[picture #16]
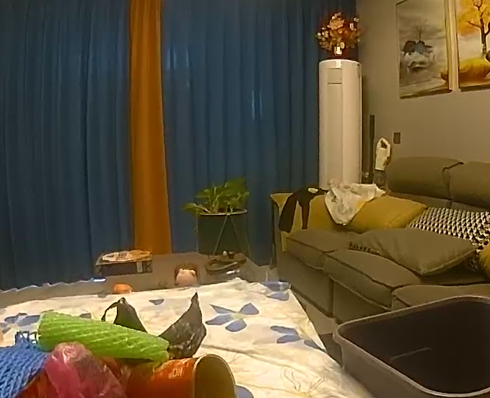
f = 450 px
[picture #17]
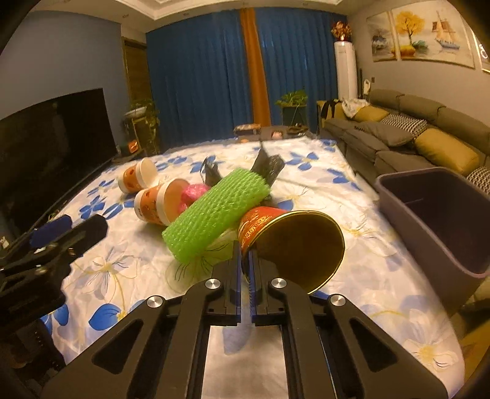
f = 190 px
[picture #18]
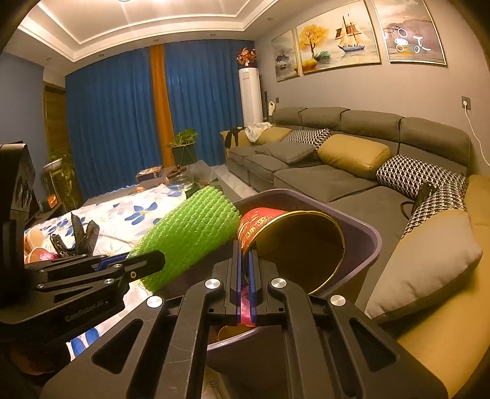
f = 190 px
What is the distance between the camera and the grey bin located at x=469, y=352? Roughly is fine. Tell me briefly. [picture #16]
Depth: 0.5 m.

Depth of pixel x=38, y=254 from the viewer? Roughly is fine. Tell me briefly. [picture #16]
Approximately 3.2 m.

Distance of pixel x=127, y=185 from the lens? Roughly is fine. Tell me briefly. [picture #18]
It's roughly 2.8 m from the lens.

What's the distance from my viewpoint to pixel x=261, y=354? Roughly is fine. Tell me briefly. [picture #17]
Somewhere near 0.1 m.

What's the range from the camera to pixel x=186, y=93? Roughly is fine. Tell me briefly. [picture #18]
It's about 2.7 m away.

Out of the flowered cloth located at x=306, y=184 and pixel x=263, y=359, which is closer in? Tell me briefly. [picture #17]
It looks like pixel x=263, y=359 is nearer.

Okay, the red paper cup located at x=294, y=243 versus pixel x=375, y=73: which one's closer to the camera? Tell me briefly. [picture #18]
The red paper cup located at x=294, y=243 is nearer the lens.

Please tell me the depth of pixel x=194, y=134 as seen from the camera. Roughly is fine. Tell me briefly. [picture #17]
3.1 m from the camera.

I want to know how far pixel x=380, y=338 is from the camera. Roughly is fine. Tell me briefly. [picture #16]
The camera is 0.5 m from pixel x=380, y=338.

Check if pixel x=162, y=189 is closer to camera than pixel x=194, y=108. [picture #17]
Yes.

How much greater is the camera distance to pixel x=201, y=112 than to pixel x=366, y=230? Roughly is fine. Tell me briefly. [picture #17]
By about 2.7 m.

